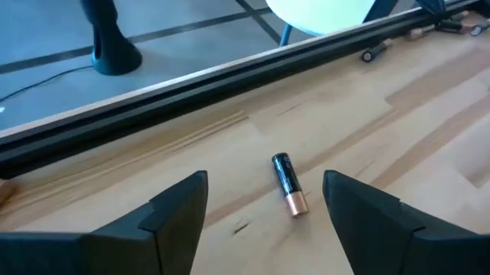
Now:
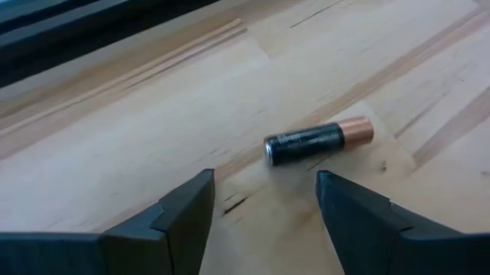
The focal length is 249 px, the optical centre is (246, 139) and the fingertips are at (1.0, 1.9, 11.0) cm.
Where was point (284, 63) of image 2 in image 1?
[272, 138]
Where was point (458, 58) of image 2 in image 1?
[380, 139]
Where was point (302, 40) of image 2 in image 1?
[284, 124]
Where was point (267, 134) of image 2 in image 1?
[264, 183]
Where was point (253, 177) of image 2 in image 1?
[253, 210]
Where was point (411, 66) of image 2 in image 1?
[351, 144]
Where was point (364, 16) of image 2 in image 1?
[322, 112]
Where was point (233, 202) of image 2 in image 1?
[240, 226]
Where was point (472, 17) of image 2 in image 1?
[388, 114]
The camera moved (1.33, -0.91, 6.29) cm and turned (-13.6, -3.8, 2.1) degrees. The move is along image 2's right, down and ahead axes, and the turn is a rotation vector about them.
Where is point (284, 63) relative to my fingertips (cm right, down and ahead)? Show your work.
Same point in image 1: (272, 138)
Lens distortion: small, but the parallax is too slight for a reliable depth
Estimated depth ≈ 11.8 cm
Right of the camera = (x - centre x) * depth / focal length = (284 - 246) * 11.8 / 249 = 1.8 cm
Down from the camera = (y - centre y) * depth / focal length = (63 - 139) * 11.8 / 249 = -3.6 cm
From the fingertips = (right, down, depth) - fingertips = (1.8, -3.6, 11.8) - (1.0, 1.9, 11.0) = (0.8, -5.5, 0.8) cm
Between the fingers? no
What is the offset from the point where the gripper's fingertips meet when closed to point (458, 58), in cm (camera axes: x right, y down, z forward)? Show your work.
Same point in image 1: (380, 139)
Lens distortion: small
With the camera's turn undone = (380, 139) rotated by (13.6, 3.8, -2.1) degrees = (406, 72)
Parallax in x = 406 - 458 = -52 px
Pixels from centre = 406 - 246 = 160 px
Depth = (focal length * move right - pixels from centre * move ahead) / parallax = (249 * 1.33 - 160 * 6.29) / (-52) = (331.17 - 1006.4) / (-52) = -675.23 / (-52) = 13.0 cm
Right of the camera ≈ 11.2 cm
Down from the camera ≈ -4.3 cm
From the fingertips = (right, down, depth) - fingertips = (11.2, -4.3, 13.0) - (1.0, 1.9, 11.0) = (10.2, -6.2, 2.0) cm
Between the fingers? no
